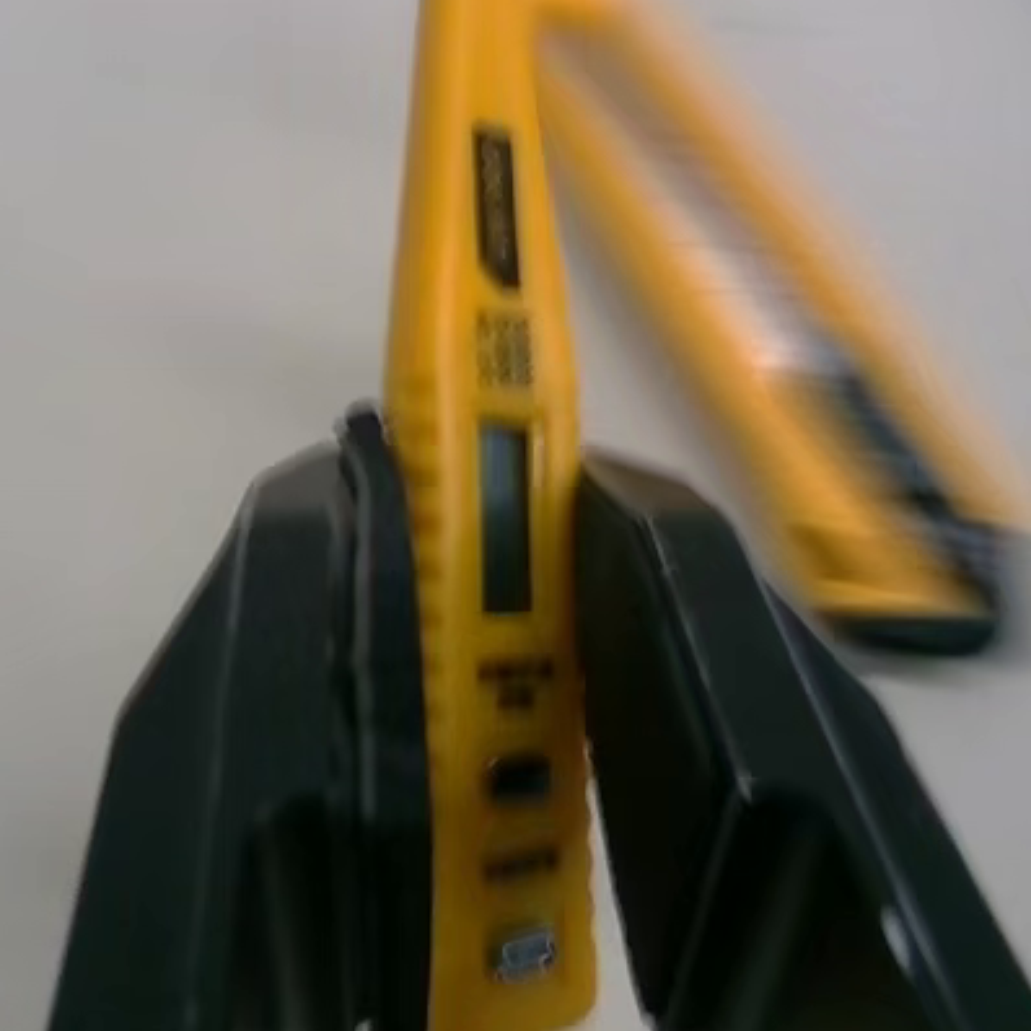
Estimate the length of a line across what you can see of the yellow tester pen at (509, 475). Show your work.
True size ≈ 1.6 cm
Edges: (404, 482), (577, 471)
Size in pixels = √((577 − 404)² + (482 − 471)²) = 173 px
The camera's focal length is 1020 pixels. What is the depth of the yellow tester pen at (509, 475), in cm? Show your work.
Distance = focal length × true size ÷ size in pixels = 1020 × 1.6 ÷ 173 = 9.4 cm
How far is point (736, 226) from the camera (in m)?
0.156
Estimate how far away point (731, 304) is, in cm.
15.4
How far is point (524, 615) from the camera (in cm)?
8.4
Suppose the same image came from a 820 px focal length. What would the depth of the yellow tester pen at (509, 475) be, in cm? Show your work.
Distance = focal length × true size ÷ size in pixels = 820 × 1.6 ÷ 173 = 7.6 cm
